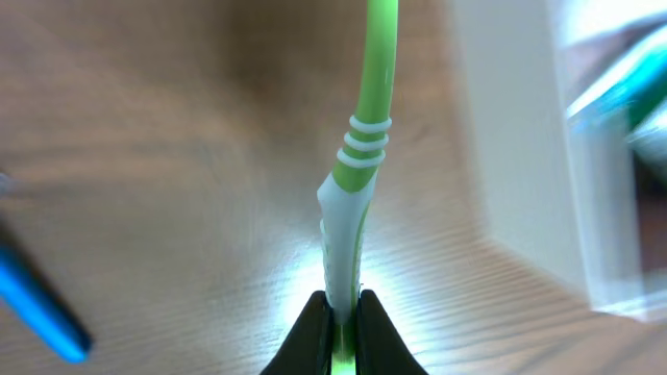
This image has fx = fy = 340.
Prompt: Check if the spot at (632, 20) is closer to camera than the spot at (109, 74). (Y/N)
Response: N

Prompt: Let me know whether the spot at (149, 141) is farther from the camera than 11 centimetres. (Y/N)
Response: Y

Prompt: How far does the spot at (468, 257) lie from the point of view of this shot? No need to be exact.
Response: 22 centimetres

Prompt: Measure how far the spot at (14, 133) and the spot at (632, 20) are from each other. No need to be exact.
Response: 36 centimetres

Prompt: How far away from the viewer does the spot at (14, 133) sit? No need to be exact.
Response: 18 centimetres

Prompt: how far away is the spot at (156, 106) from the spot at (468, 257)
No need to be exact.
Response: 21 centimetres

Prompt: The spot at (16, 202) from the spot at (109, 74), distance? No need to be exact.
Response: 9 centimetres

